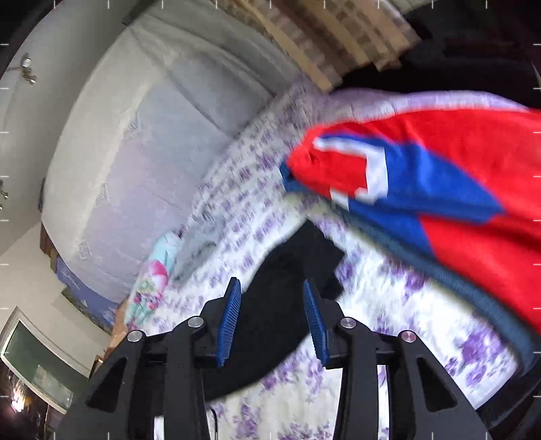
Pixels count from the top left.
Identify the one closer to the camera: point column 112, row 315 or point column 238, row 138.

point column 238, row 138

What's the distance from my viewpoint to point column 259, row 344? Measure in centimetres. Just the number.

19.7

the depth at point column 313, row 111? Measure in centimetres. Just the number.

56.6

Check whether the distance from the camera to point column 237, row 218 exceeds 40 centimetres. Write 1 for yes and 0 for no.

1

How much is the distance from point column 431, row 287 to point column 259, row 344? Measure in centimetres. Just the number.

17.2

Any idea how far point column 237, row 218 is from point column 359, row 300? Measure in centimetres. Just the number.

50.3

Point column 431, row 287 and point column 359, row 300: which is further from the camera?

point column 359, row 300

